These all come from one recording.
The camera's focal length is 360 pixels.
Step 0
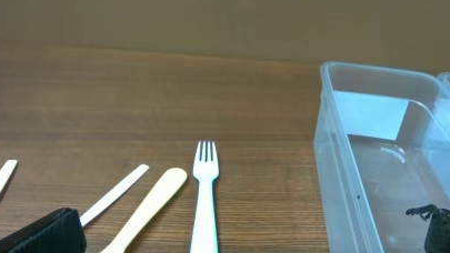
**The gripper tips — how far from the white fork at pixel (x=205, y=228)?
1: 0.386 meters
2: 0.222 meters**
2: 0.222 meters

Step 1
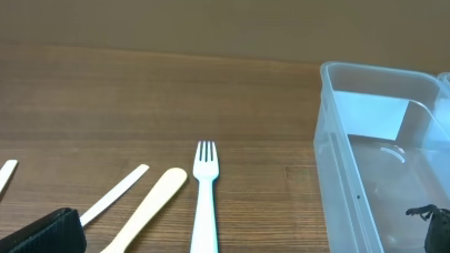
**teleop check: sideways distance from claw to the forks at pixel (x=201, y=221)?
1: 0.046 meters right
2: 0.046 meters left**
2: 0.046 meters left

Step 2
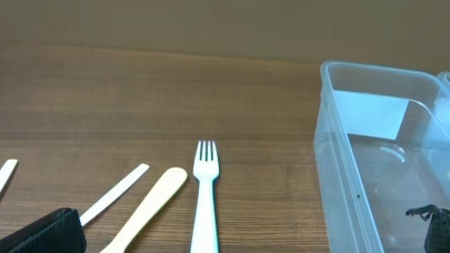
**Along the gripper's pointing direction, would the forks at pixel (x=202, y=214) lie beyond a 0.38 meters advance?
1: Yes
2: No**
2: No

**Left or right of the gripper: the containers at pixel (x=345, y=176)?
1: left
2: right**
2: right

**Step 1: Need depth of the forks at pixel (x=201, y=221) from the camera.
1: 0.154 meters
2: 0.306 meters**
2: 0.306 meters

